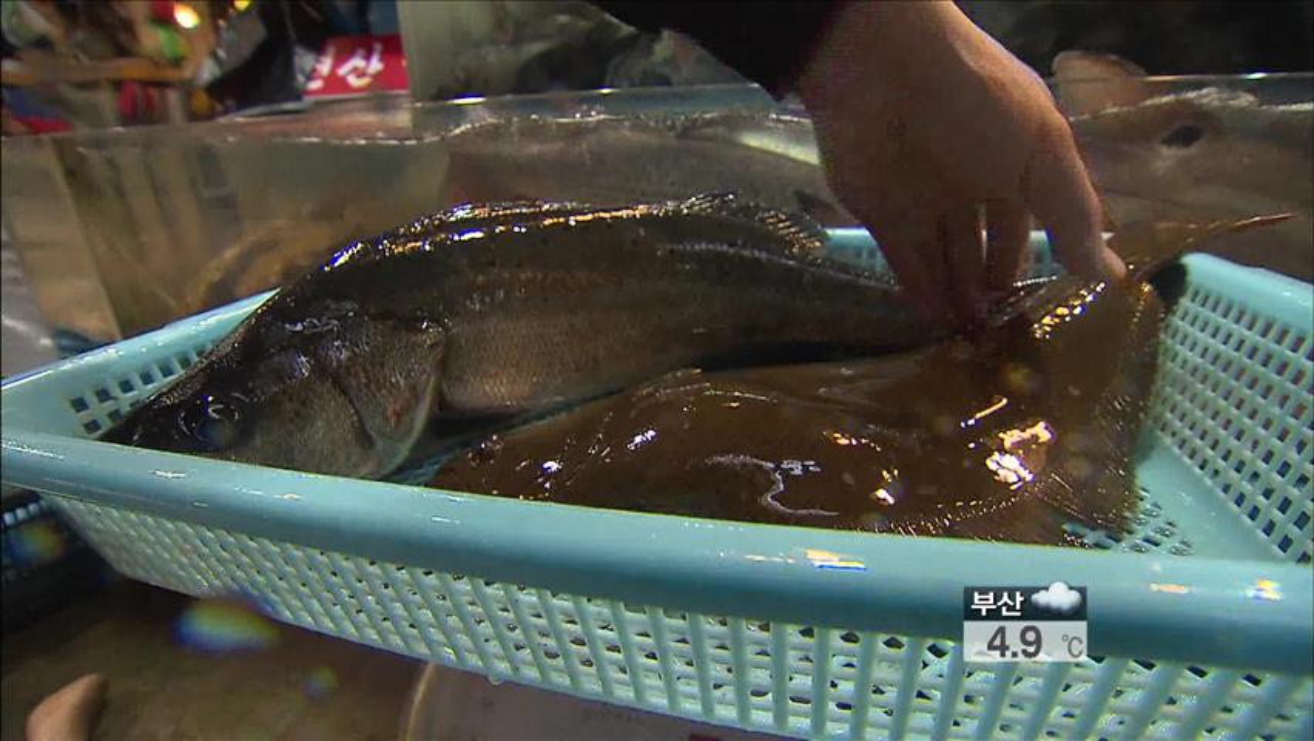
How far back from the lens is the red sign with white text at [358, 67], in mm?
1941
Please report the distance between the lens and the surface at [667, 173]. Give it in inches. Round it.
41
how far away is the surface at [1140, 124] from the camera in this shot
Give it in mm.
822
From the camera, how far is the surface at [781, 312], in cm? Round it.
89
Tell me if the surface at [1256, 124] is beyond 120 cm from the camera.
No.
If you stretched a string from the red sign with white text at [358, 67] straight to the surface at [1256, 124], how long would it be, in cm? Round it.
161
